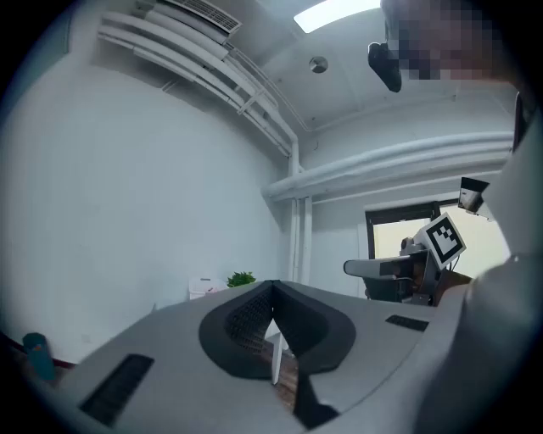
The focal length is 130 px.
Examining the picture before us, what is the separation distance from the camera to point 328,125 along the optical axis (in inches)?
66.43

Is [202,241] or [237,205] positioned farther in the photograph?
[237,205]

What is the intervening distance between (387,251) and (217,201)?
197.0 centimetres

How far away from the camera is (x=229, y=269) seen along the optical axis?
1215 mm

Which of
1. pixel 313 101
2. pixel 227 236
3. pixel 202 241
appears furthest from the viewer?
pixel 313 101

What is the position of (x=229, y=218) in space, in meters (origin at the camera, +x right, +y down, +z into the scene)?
(-0.437, 0.004, 1.298)

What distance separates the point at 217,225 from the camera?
118.4 centimetres

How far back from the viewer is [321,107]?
1.53 m

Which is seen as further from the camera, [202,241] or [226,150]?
[226,150]

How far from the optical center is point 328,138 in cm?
164.2

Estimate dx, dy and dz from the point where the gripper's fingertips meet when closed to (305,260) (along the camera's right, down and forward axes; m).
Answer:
(0.372, 0.433, 1.276)

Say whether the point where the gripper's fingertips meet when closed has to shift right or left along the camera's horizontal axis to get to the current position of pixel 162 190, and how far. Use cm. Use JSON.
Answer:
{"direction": "left", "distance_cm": 87.3}

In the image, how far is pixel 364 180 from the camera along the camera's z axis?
1.16 metres

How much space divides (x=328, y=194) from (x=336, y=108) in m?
1.41

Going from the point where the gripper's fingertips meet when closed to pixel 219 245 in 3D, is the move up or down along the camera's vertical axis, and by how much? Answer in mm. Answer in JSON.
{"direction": "down", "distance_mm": 213}

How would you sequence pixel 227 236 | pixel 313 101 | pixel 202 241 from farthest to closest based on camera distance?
pixel 313 101, pixel 227 236, pixel 202 241

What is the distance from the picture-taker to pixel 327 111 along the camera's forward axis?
1.58 m

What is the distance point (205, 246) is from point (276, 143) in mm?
1575

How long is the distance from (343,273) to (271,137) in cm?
191.8

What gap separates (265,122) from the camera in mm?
1369

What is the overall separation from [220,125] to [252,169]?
2.238 feet

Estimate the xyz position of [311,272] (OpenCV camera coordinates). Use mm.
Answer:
(496, 675, 1470)

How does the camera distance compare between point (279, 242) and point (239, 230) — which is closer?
point (239, 230)

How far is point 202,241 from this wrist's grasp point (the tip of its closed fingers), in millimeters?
1137

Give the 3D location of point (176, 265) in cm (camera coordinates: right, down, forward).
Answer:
(-75.4, 38.3, 85.4)

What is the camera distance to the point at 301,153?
187.5cm

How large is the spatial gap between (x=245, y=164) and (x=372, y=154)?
1.40 meters
